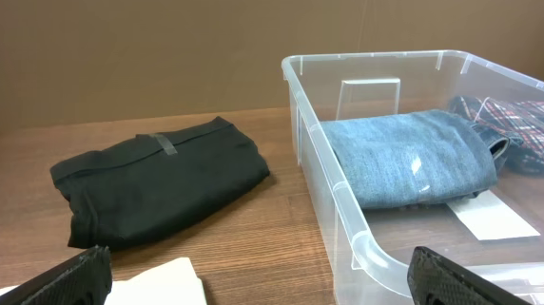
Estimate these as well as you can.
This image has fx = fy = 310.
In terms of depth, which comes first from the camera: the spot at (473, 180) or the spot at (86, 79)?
the spot at (473, 180)
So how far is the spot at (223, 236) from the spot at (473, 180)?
approx. 10.9 in
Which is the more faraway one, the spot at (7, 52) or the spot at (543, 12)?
the spot at (543, 12)
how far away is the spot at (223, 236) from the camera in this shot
approx. 13.2 in
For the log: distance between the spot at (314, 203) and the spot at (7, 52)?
approx. 22.2 in
